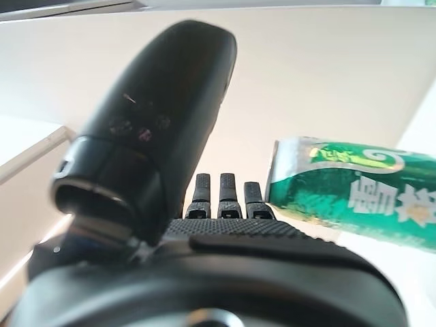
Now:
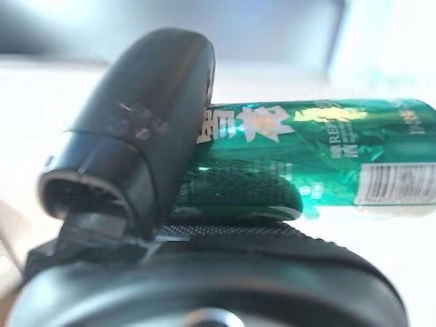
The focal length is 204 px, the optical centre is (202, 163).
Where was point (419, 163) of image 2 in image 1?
out of view
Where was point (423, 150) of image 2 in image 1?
out of view
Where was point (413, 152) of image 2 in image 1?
out of view
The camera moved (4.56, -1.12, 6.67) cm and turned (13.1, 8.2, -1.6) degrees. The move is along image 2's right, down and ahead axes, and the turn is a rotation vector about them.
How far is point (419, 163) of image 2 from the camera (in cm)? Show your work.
Match in image 1: out of view, so can't triangulate
Depth by eye ≈ 6.8 cm
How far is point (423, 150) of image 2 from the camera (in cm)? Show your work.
Match in image 1: out of view, so can't triangulate
Depth by eye ≈ 6.8 cm
